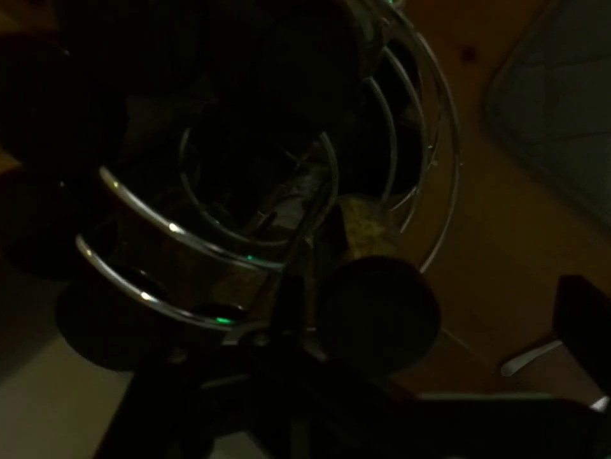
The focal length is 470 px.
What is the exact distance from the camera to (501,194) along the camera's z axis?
0.365m

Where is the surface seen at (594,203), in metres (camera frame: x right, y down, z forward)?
(0.224, -0.020, 0.346)

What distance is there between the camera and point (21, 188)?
0.554 feet

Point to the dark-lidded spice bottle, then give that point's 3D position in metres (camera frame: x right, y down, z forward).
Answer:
[377, 315], at (0.024, 0.028, 0.151)

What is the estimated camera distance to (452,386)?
1.514ft

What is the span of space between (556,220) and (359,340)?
0.931 feet

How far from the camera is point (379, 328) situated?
6.02 inches

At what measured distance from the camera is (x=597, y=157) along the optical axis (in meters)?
0.330

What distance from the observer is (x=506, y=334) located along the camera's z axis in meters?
0.423

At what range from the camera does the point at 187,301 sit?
0.182 metres

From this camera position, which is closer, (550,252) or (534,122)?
(534,122)

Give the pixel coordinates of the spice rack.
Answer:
[174,227]

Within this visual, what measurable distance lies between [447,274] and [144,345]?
291 mm

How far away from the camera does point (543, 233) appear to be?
371 mm

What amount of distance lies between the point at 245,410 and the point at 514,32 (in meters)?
0.313

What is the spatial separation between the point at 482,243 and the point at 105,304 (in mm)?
307

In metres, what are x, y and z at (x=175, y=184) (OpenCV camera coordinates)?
(-0.057, -0.020, 0.213)

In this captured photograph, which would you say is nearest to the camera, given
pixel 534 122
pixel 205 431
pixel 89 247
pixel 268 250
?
pixel 205 431
